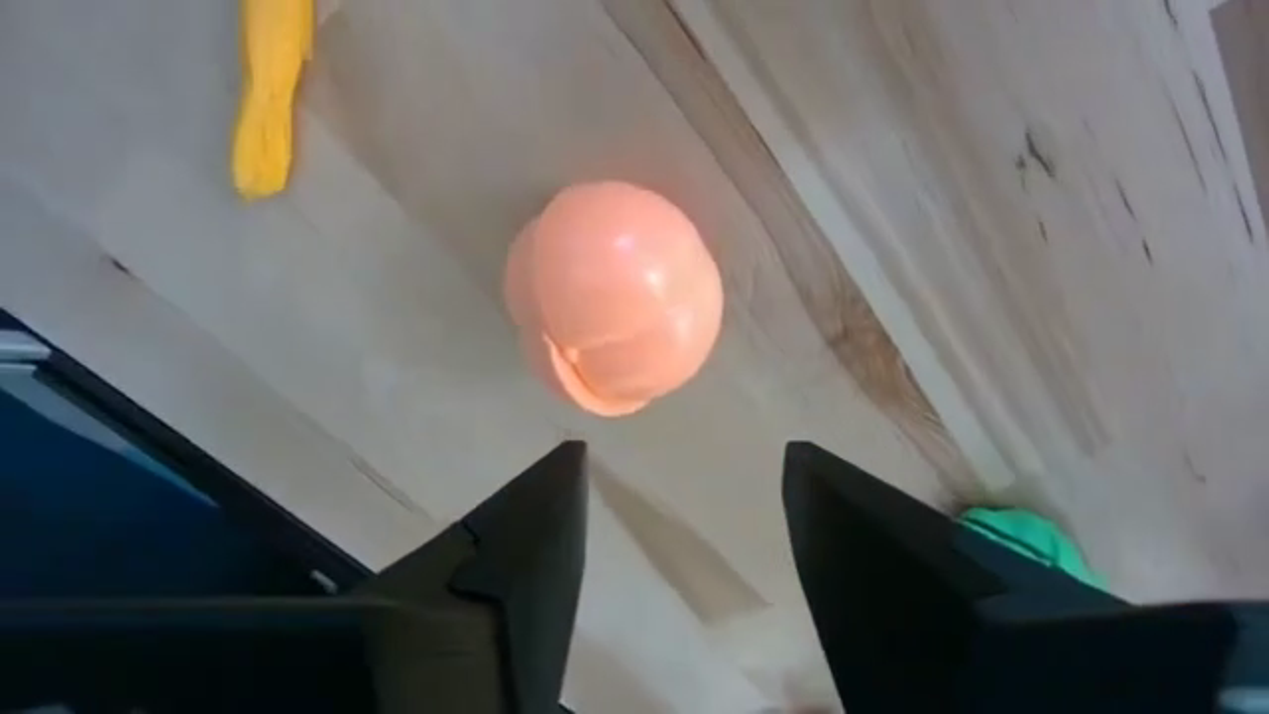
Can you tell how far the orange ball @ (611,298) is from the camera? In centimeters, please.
14.0
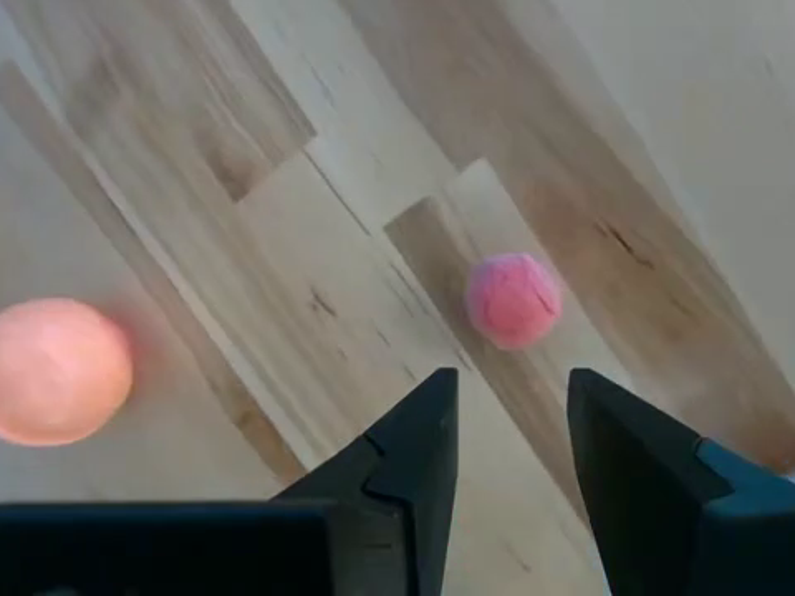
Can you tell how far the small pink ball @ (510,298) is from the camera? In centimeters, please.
17.3
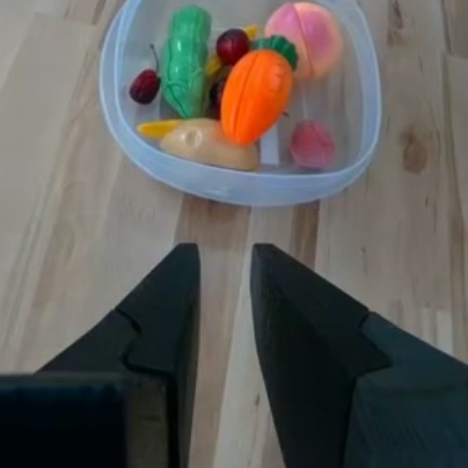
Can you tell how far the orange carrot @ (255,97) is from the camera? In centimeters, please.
30.4
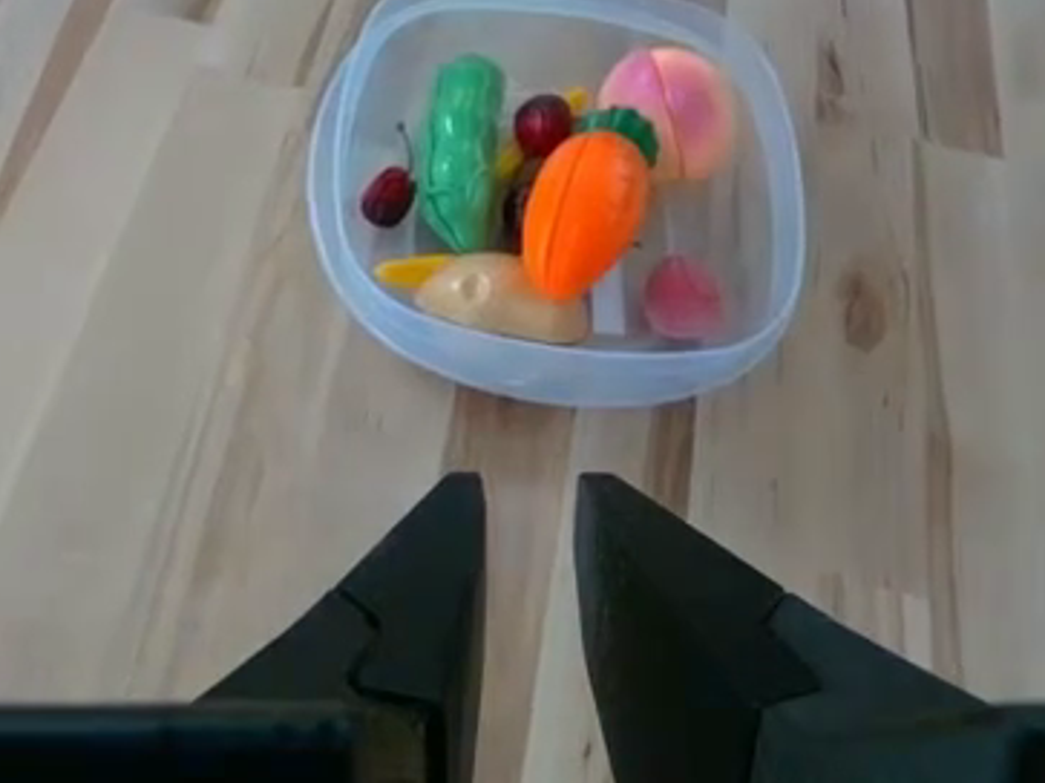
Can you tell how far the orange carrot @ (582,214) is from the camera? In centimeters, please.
30.5
